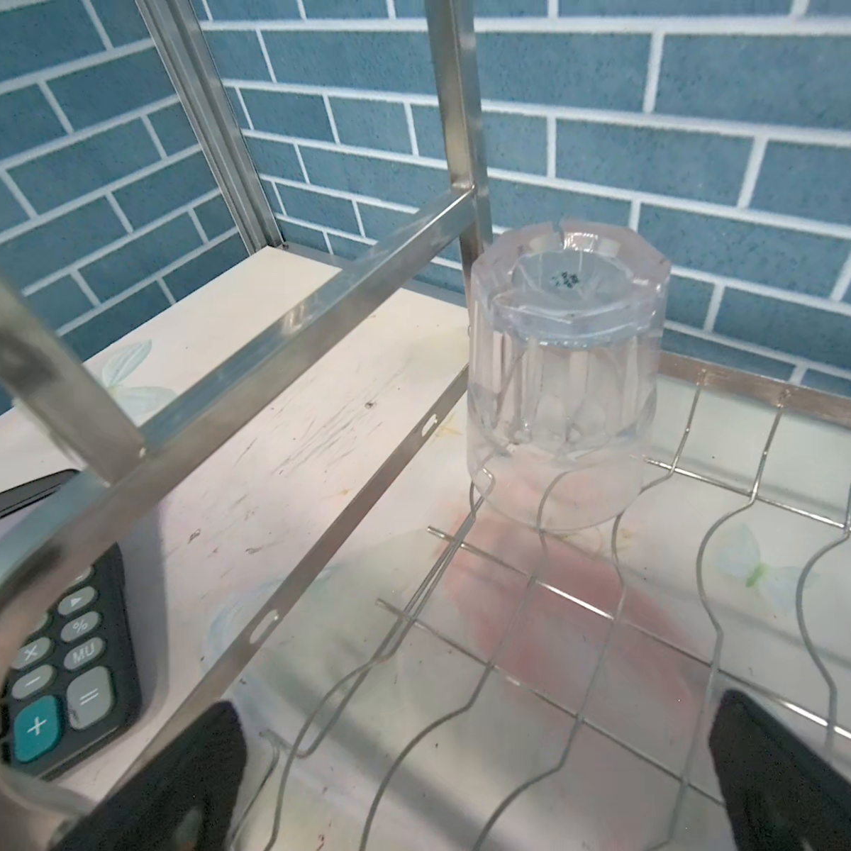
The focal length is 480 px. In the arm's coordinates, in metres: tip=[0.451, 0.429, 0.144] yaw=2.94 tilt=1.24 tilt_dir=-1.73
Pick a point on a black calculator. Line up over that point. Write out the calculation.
Black calculator: at (73, 696)
Going straight down, the gripper lands at: (502, 828)
Offset right in the image ≈ -0.188 m
Offset up in the image ≈ 0.045 m
Image right, in the arm's axes = (cos(yaw), sin(yaw)) = (cos(2.94), sin(2.94)) = (-0.980, 0.200)
Image up, in the arm's axes = (-sin(yaw), cos(yaw)) = (-0.200, -0.980)
Move = offset right · image right + offset up · image up = -0.188 · (-0.980, 0.200) + 0.045 · (-0.200, -0.980) = (0.175, -0.082) m
New position = tip + move = (0.451, 0.429) + (0.175, -0.082) = (0.626, 0.347) m
Distance to move = √(0.175² + (-0.082)²) = 0.193 m
Lined up before moving (within 0.02 m)? 0.193 ≥ 0.02, so no
